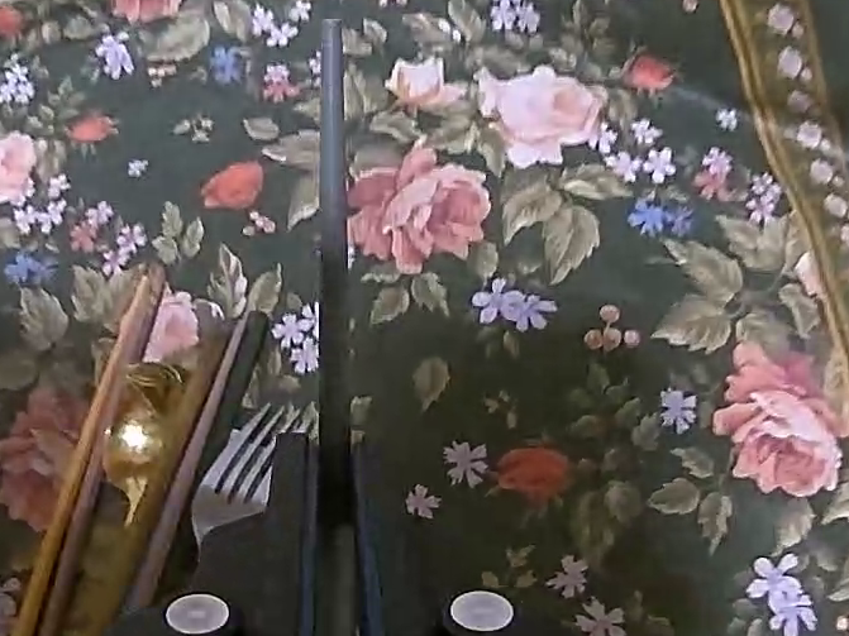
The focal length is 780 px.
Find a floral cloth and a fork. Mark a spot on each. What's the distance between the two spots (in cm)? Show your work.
Floral cloth: at (668, 377), depth ≈ 24.6 cm
Fork: at (232, 491), depth ≈ 24.4 cm
Difference across the image ≈ 15.1 cm
Depth difference = 24.6 − 24.4 = 0.2 cm
Distance = √(difference across the image² + depth difference²) = √(15.1² + 0.2²) = 15.1 cm
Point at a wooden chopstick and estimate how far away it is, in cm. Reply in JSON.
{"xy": [141, 307], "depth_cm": 30.5}
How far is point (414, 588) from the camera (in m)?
0.08
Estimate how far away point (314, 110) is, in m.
0.35
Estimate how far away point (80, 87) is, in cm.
39.0
